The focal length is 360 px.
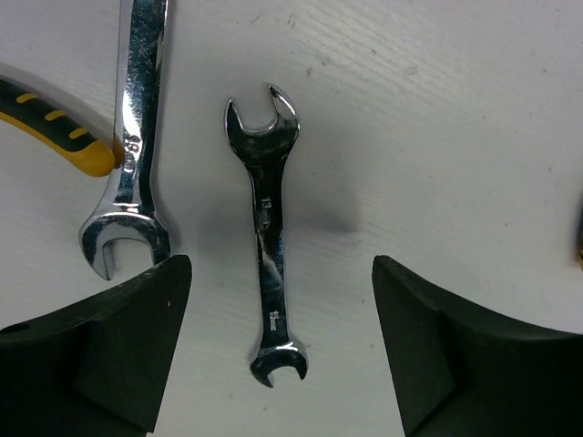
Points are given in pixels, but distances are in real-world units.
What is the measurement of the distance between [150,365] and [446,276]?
14.3 centimetres

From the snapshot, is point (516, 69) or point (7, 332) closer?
point (7, 332)

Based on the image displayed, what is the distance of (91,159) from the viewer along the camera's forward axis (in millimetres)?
127

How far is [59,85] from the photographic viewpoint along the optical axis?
4.97 inches

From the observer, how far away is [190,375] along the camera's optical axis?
0.644 feet

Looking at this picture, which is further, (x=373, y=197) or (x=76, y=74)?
(x=373, y=197)

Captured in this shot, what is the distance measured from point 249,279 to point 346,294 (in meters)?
0.050

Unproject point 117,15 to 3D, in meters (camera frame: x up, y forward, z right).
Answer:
(0.070, 0.118, -0.060)

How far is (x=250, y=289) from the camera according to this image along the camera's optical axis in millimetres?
173

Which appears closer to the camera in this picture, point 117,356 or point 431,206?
point 117,356

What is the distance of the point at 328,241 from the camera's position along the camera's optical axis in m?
0.166

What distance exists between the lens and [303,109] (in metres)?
0.138

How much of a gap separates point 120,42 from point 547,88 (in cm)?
16.4

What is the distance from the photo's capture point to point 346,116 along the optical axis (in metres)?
0.141

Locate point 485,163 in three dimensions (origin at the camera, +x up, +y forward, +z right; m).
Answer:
(0.026, 0.155, 0.084)

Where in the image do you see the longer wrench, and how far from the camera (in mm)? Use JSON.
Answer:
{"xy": [136, 137], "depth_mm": 135}

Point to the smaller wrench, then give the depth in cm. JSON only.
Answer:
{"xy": [269, 237], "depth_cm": 15.8}

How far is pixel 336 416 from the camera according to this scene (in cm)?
22.3

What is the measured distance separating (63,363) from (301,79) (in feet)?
0.375
